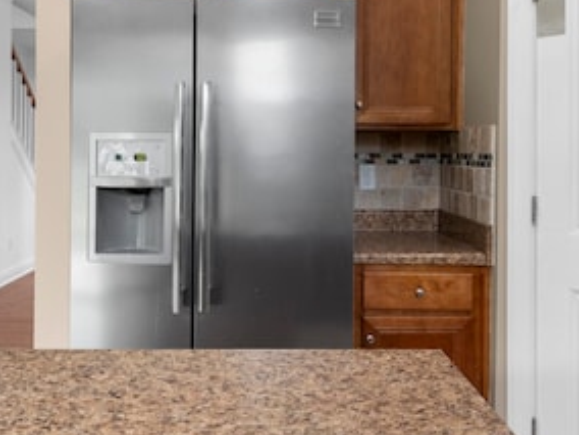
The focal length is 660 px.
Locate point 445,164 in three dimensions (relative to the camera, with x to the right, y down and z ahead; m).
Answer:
(0.70, -0.25, 3.02)

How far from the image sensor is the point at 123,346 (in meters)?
2.24

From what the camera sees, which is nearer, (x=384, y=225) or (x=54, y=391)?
(x=54, y=391)

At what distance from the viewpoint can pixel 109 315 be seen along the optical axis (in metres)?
2.25

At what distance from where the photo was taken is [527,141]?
229 centimetres

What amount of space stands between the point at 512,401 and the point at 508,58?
1.18 m

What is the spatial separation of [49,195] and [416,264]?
1.34 m

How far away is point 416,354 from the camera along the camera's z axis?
113 cm

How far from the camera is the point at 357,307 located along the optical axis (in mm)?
2497

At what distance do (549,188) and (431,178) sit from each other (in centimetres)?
87

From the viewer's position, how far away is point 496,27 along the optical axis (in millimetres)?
2364

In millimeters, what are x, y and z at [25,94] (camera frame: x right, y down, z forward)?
(-2810, -1303, 6786)

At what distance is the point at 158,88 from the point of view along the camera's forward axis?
218 centimetres

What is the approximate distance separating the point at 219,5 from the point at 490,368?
1.60 meters

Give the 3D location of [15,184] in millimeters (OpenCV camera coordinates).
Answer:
(-2639, -320, 6217)

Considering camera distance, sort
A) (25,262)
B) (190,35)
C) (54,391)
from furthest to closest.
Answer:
(25,262)
(190,35)
(54,391)

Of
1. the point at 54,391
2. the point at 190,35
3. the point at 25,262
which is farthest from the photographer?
the point at 25,262

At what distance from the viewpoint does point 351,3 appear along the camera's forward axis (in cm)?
221

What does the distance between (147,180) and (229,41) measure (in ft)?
1.78

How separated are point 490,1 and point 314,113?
2.67 ft

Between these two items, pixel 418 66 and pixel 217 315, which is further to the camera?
pixel 418 66

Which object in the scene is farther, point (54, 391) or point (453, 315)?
point (453, 315)

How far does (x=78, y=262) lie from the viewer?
2.23 metres
